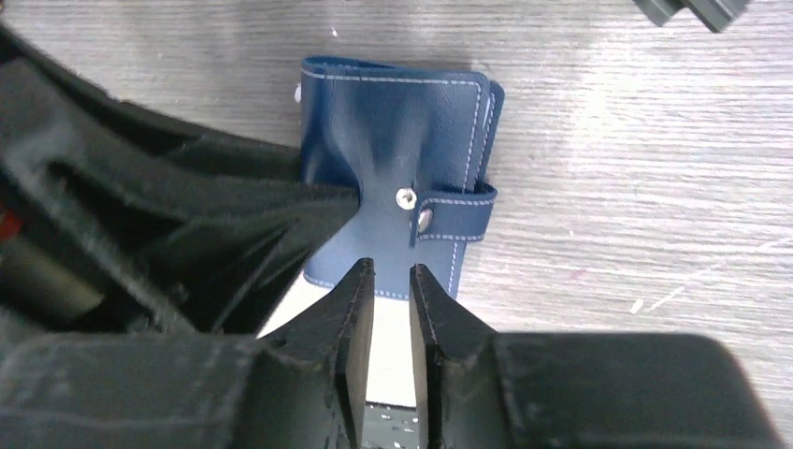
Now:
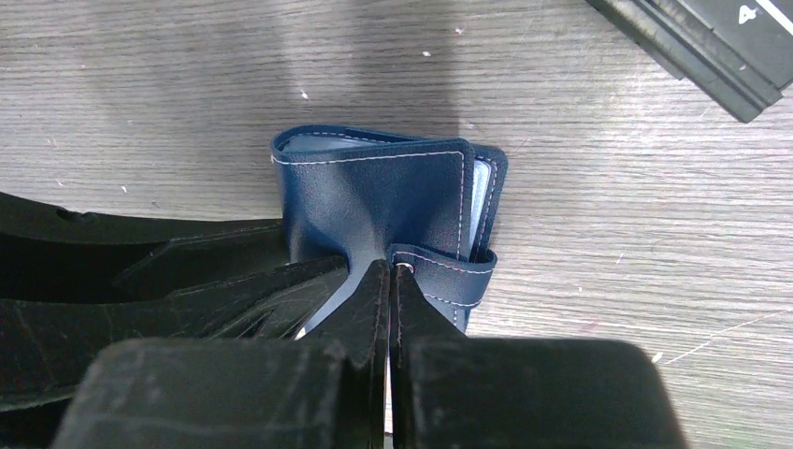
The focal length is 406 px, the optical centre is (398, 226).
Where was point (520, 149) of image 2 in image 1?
[524, 90]
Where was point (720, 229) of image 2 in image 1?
[692, 171]
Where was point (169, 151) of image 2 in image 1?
[195, 86]
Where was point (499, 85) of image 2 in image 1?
[510, 28]
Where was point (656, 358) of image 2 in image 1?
[637, 306]
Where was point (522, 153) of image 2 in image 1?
[525, 95]
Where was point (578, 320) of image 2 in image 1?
[568, 266]
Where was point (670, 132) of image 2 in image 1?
[652, 76]
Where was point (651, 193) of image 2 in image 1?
[635, 134]
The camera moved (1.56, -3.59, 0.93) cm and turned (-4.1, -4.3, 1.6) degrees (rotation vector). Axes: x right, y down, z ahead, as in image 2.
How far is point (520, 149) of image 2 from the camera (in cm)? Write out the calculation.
Same point in image 1: (524, 90)
Lens distortion: small
Corrected for the turn = (524, 90) rotated by (4.1, 4.3, -1.6) degrees = (558, 48)
Parallax in y = 48 - 149 = -101 px
Pixels from centre = 48 - 226 = -178 px
Depth = (focal length * move down - pixels from centre * move ahead) / parallax = (406 * (-3.59) - (-178) * 0.93) / (-101) = (-1457.54 - (-165.54)) / (-101) = -1292 / (-101) = 12.8 cm
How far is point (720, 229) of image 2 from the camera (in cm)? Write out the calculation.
Same point in image 1: (692, 171)
Lens distortion: small
Corrected for the turn = (692, 171) rotated by (4.1, 4.3, -1.6) degrees = (744, 127)
Parallax in y = 127 - 229 = -102 px
Pixels from centre = 127 - 226 = -99 px
Depth = (focal length * move down - pixels from centre * move ahead) / parallax = (406 * (-3.59) - (-99) * 0.93) / (-102) = (-1457.54 - (-92.07)) / (-102) = -1365.47 / (-102) = 13.4 cm
